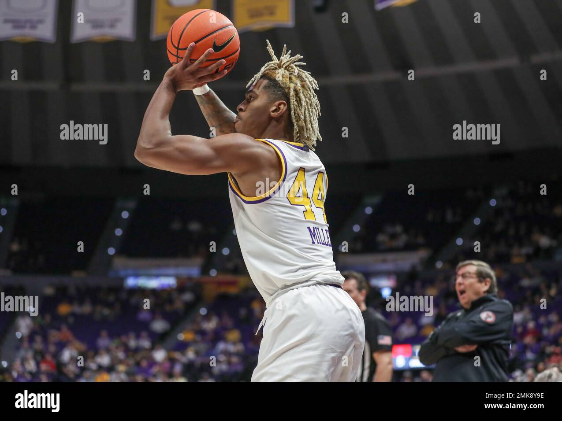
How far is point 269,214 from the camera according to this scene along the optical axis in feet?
9.41

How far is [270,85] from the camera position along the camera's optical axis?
3.21 meters

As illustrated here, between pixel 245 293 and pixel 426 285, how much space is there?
219 inches

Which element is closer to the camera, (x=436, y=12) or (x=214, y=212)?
(x=436, y=12)

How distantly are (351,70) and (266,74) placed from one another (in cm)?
1482

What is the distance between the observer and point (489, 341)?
4.34m

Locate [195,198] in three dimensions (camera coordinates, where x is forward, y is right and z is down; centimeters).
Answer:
(2134, -290, -40)

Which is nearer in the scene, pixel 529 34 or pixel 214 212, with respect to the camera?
pixel 529 34

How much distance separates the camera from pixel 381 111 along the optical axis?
1837 centimetres

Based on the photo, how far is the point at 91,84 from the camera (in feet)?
60.0

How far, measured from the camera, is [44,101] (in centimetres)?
1864

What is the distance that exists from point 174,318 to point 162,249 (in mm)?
2770

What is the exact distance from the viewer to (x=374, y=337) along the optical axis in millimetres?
5057

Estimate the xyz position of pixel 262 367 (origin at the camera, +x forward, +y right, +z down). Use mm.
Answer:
(2736, -80, 685)

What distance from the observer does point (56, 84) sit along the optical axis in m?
18.3

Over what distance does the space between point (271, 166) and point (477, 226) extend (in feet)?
56.3

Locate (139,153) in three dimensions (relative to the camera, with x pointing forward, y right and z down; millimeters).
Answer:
(2768, -622, -251)

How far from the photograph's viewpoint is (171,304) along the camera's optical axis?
1901 centimetres

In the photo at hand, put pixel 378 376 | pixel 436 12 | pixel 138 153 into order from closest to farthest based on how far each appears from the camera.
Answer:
1. pixel 138 153
2. pixel 378 376
3. pixel 436 12

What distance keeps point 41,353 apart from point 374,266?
9737 millimetres

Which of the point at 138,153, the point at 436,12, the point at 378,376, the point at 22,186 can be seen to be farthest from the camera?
the point at 22,186

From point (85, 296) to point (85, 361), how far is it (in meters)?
4.41
